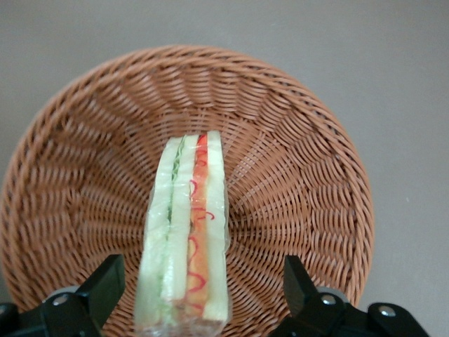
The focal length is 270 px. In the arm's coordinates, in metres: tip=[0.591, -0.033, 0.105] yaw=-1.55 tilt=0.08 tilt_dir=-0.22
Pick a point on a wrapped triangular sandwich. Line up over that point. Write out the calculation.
Wrapped triangular sandwich: pixel (189, 232)
Where the gripper would land: (206, 259)
Gap right in the picture ~ -0.010 m
Gap up in the picture ~ 0.017 m
Picture right, in the arm's axes = (cos(yaw), sin(yaw)) = (cos(-1.55), sin(-1.55)) = (0.021, -1.000)
Picture up, in the arm's axes = (-sin(yaw), cos(yaw)) = (1.000, 0.021)
Move = gap right * picture right + gap up * picture up = -0.010 * (0.021, -1.000) + 0.017 * (1.000, 0.021) = (0.017, 0.010) m
Goal = tip + move = (0.591, -0.033) + (0.017, 0.010) = (0.608, -0.023) m
Distance to move = sqrt(0.017**2 + 0.010**2) = 0.01972 m
Lined up before the move (within 0.02 m)? 0.01972 < 0.02, so yes
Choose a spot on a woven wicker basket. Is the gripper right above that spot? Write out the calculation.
Woven wicker basket: pixel (294, 161)
Where the gripper would land: (206, 259)
Gap right in the picture ~ 0.077 m
Gap up in the picture ~ 0.052 m
Picture right, in the arm's axes = (cos(yaw), sin(yaw)) = (cos(-1.55), sin(-1.55)) = (0.021, -1.000)
Picture up, in the arm's axes = (-sin(yaw), cos(yaw)) = (1.000, 0.021)
Move = gap right * picture right + gap up * picture up = 0.077 * (0.021, -1.000) + 0.052 * (1.000, 0.021) = (0.054, -0.076) m
Goal = tip + move = (0.591, -0.033) + (0.054, -0.076) = (0.645, -0.109) m
Distance to move = sqrt(0.054**2 + (-0.076)**2) = 0.093 m
Lined up (within 0.02 m)? 0.093 >= 0.02, so no
